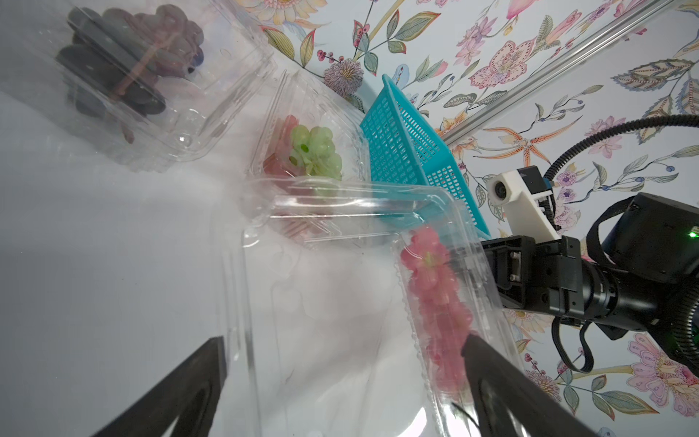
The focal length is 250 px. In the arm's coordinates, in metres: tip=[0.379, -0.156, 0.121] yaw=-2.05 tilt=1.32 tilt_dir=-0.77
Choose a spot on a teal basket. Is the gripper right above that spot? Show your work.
Teal basket: at (411, 157)
Spot straight below the gripper: (217, 386)
Offset right in the image ≈ 0.146 m
Offset up in the image ≈ 0.264 m
Image right, in the arm's axes = (cos(yaw), sin(yaw)) = (cos(-2.05), sin(-2.05)) = (-0.461, -0.887)
Image up, in the arm's axes = (-sin(yaw), cos(yaw)) = (0.887, -0.461)
Move = offset right · image right + offset up · image up = 0.146 · (-0.461, -0.887) + 0.264 · (0.887, -0.461) = (0.167, -0.251) m
New position = tip + move = (0.379, -0.156) + (0.167, -0.251) = (0.546, -0.407) m
Length of the move = √(0.167² + (-0.251)²) = 0.301 m
Lined up (within 0.02 m)? 0.301 ≥ 0.02, so no
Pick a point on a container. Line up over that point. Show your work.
Container: at (367, 299)
Spot straight below the gripper: (217, 386)
Offset right in the image ≈ 0.151 m
Offset up in the image ≈ 0.098 m
Image right, in the arm's axes = (cos(yaw), sin(yaw)) = (cos(-2.05), sin(-2.05)) = (-0.461, -0.887)
Image up, in the arm's axes = (-sin(yaw), cos(yaw)) = (0.887, -0.461)
Move = offset right · image right + offset up · image up = 0.151 · (-0.461, -0.887) + 0.098 · (0.887, -0.461) = (0.017, -0.179) m
New position = tip + move = (0.379, -0.156) + (0.017, -0.179) = (0.396, -0.335) m
Length of the move = √(0.017² + (-0.179)²) = 0.180 m
Lined up before the move (within 0.02 m)? 0.180 ≥ 0.02, so no
